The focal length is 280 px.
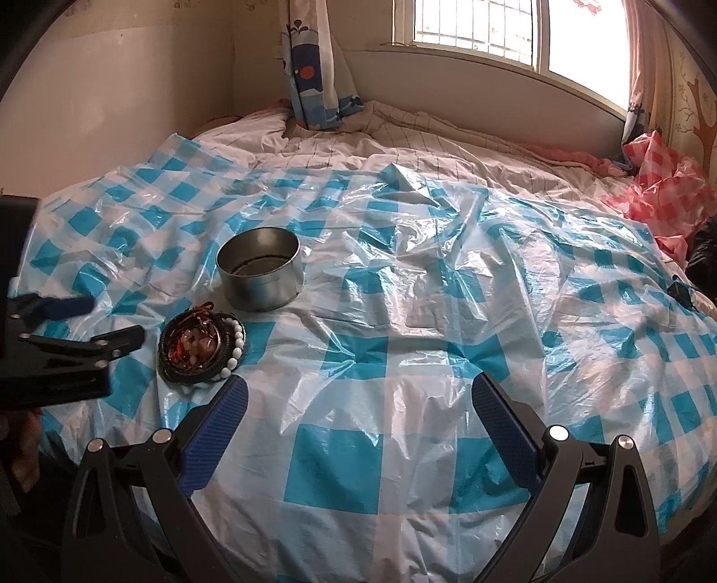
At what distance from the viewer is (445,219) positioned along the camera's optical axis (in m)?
0.43

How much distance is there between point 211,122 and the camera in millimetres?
824

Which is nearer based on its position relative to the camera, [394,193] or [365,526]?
[365,526]

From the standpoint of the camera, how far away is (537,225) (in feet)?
1.30

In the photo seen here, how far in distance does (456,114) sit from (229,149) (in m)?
0.86

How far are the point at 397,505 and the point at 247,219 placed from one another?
1.468ft

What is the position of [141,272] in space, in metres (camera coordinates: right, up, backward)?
(-0.330, 0.043, -0.318)

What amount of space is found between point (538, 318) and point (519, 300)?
37 mm

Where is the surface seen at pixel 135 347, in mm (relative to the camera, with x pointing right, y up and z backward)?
(-163, -33, -148)

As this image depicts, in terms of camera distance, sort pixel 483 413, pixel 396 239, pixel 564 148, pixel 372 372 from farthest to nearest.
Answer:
1. pixel 564 148
2. pixel 396 239
3. pixel 372 372
4. pixel 483 413

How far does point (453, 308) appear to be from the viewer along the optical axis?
0.897 ft

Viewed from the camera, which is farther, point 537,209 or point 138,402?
point 537,209

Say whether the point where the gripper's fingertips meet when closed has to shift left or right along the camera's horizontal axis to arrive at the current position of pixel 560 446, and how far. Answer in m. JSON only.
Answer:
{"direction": "right", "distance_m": 0.056}

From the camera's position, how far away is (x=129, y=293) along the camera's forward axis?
0.28 m

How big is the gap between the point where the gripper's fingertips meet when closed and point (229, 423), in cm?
6.6

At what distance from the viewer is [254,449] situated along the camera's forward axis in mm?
151

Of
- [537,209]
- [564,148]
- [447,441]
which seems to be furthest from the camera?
[564,148]

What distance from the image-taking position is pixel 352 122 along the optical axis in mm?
920

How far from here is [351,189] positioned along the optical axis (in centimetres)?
54.7

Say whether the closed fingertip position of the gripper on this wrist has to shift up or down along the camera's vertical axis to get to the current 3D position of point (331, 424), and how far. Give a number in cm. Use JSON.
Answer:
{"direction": "down", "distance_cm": 4.5}

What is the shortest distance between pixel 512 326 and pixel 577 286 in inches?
6.27

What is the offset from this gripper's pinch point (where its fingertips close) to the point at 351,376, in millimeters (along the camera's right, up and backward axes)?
(-8, -24, -88)

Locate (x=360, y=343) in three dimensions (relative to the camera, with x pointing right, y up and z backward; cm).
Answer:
(0.1, -3.9, -25.0)

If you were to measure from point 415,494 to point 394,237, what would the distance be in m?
0.33

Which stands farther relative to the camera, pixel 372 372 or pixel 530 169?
pixel 530 169

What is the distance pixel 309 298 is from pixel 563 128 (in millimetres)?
1283

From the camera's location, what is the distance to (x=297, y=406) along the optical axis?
0.18 meters
